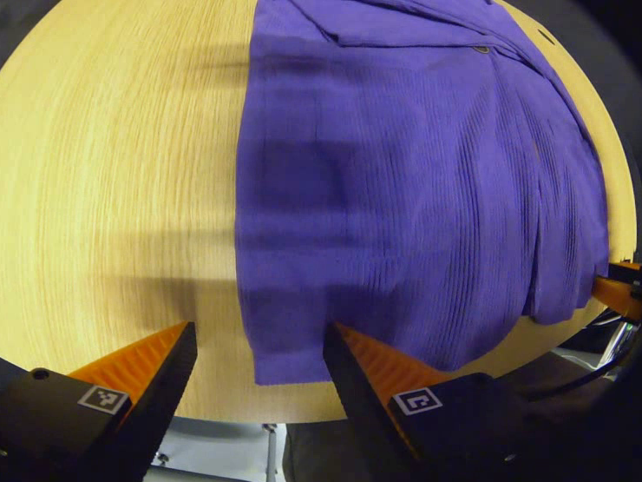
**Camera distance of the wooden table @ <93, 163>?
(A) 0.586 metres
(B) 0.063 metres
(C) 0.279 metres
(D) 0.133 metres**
(D)

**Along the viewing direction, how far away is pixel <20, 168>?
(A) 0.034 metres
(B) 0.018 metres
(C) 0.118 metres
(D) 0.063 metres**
(C)

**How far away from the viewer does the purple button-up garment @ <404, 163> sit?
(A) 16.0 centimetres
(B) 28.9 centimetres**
(A)

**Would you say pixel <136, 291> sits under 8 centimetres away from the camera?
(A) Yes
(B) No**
(B)

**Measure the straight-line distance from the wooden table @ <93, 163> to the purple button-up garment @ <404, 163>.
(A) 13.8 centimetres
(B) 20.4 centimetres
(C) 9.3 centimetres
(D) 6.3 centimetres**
(B)

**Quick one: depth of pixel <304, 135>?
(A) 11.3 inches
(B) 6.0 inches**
(B)

